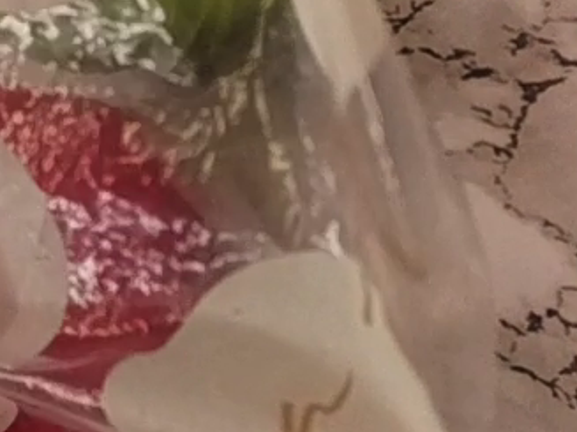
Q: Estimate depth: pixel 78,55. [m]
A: 0.09 m.
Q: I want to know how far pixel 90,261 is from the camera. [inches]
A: 3 in.
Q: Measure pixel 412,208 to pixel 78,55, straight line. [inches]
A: 2 in.
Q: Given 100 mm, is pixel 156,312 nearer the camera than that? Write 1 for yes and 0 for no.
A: 1
